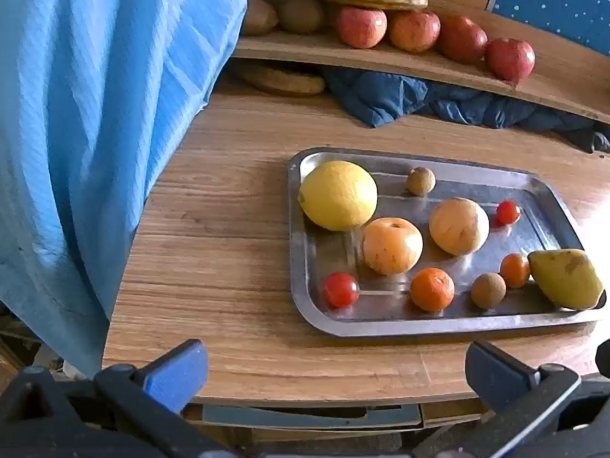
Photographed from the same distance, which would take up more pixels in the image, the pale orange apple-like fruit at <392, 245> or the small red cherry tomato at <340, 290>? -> The pale orange apple-like fruit.
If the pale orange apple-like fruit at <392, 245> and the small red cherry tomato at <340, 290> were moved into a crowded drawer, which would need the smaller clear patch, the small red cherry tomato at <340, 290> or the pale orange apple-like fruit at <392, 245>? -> The small red cherry tomato.
